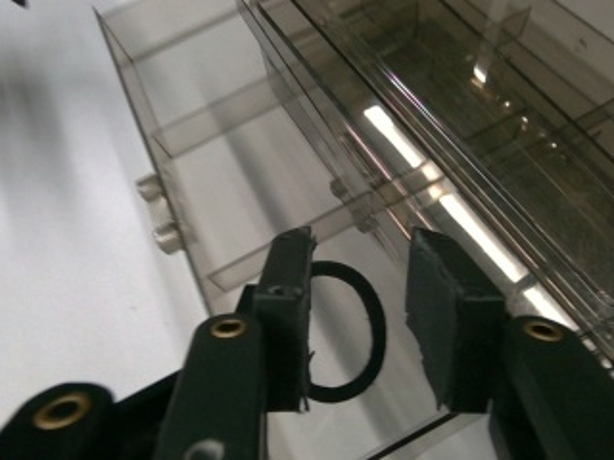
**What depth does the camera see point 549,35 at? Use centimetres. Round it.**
About 22 centimetres.

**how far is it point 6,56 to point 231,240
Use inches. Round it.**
approx 11 inches

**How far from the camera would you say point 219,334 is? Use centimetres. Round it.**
Close to 7 centimetres.

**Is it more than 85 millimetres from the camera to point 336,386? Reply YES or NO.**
YES

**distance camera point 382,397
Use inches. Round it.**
About 8 inches.

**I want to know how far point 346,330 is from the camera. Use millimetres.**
I'd estimate 213 millimetres.

